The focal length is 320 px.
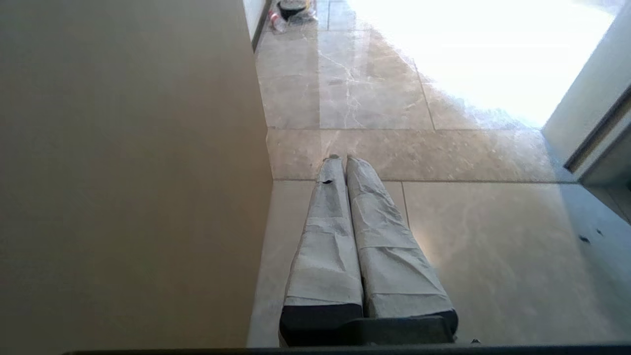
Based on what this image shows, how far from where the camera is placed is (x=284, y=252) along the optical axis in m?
0.846

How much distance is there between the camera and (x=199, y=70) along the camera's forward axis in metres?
0.465

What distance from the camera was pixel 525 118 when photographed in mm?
1173

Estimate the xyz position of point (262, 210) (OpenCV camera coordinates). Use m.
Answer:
(-0.144, 0.074, 0.852)

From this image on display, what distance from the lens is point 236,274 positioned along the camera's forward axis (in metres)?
0.632

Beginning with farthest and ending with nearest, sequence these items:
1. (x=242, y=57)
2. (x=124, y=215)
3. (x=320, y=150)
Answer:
1. (x=320, y=150)
2. (x=242, y=57)
3. (x=124, y=215)

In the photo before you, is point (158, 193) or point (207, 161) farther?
point (207, 161)

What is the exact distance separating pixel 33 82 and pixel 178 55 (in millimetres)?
217

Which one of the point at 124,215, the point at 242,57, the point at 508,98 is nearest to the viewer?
the point at 124,215

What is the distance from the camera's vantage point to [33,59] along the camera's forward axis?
204mm

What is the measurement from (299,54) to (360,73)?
0.331m

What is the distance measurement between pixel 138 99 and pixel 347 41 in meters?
1.482

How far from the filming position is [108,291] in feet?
0.888

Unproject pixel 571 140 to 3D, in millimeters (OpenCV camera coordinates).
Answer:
(775, -130, 975)

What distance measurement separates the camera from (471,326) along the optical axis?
70.8cm

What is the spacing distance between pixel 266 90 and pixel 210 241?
97.7 centimetres

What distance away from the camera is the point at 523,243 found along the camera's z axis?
0.837 meters

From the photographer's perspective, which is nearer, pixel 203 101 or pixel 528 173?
pixel 203 101

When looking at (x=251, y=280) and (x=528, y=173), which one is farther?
(x=528, y=173)

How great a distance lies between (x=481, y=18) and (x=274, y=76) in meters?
1.215

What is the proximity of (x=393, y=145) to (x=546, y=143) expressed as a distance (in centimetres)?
51.3

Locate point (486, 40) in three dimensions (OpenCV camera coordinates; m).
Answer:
(0.839, -0.706, 1.583)

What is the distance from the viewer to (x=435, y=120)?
118.3 cm
